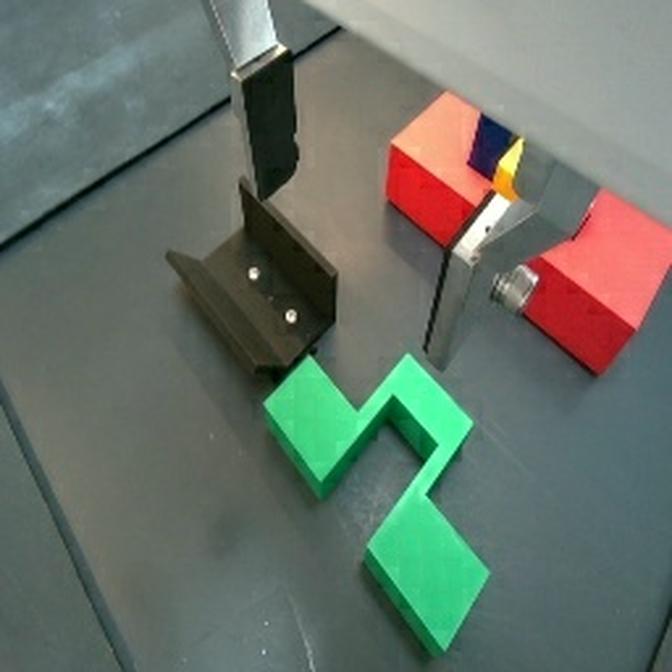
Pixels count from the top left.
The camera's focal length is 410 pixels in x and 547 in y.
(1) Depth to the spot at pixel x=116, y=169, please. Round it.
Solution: 44 centimeters
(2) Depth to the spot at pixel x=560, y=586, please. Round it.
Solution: 27 centimeters
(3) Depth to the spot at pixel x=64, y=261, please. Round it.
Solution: 39 centimeters
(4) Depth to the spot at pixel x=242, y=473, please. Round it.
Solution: 30 centimeters
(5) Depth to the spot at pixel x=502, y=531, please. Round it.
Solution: 28 centimeters
